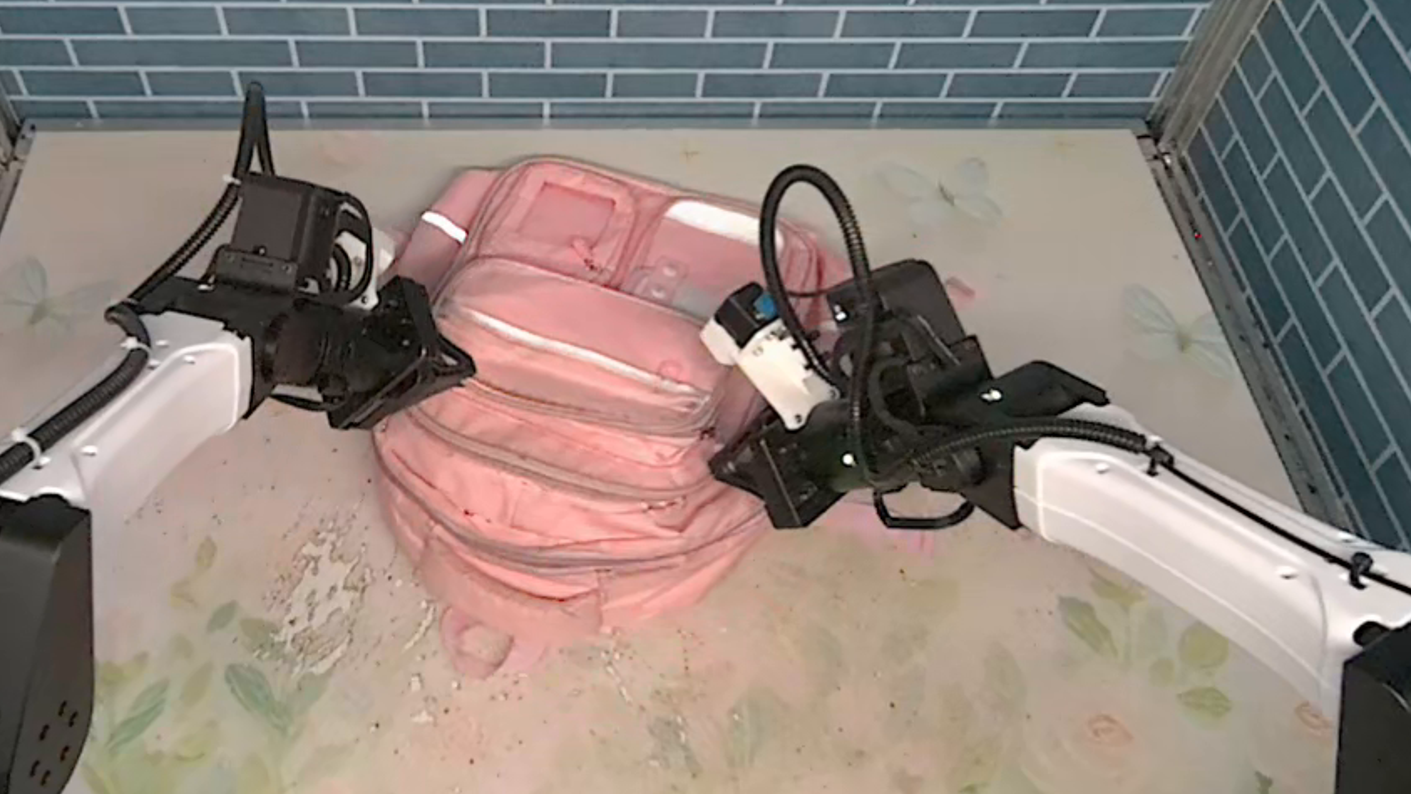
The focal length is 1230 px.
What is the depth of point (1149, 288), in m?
1.12
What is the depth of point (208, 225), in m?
0.74
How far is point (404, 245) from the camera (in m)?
1.09
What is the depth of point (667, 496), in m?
0.88
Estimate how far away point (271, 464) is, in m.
1.00
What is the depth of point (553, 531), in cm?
87.6
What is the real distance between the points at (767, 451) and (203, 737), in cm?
44.4
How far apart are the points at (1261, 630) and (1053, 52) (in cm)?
81.2
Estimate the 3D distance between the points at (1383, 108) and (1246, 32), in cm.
20.8
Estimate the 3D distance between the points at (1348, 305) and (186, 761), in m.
0.97
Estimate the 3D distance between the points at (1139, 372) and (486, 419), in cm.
58.5
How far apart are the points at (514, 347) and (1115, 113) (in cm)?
74.2
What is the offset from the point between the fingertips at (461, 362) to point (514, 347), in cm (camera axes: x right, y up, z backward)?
3.9, 1.1, -0.5
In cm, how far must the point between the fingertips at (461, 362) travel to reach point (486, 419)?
4.7
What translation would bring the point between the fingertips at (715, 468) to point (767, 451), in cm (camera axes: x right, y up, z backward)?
1.8, 3.0, 10.2
